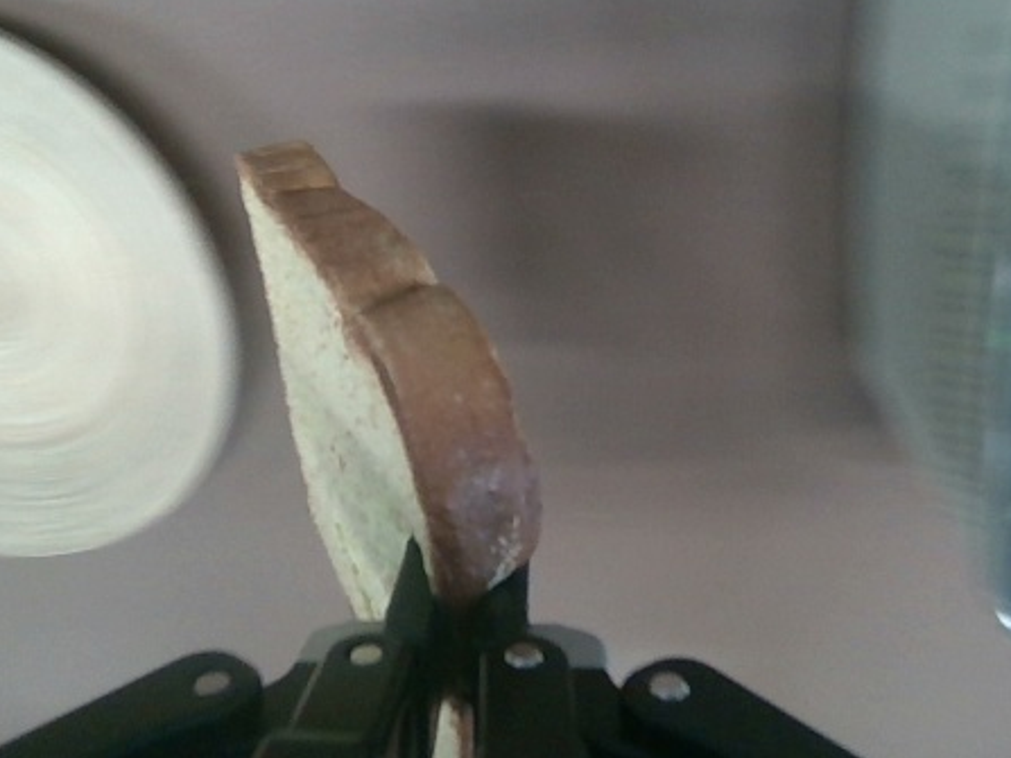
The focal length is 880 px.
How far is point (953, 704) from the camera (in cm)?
52.3
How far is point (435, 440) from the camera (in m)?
0.13
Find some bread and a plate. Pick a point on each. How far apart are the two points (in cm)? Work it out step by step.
Bread: pixel (401, 410), depth ≈ 13.0 cm
Plate: pixel (19, 336), depth ≈ 46.6 cm
Offset across the image ≈ 25.5 cm
Depth offset = 46.6 - 13.0 = 33.6 cm
Total distance = √(offset across the image² + depth offset²) = √(25.5² + 33.6²) = 42.2 cm
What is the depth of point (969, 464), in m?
0.28
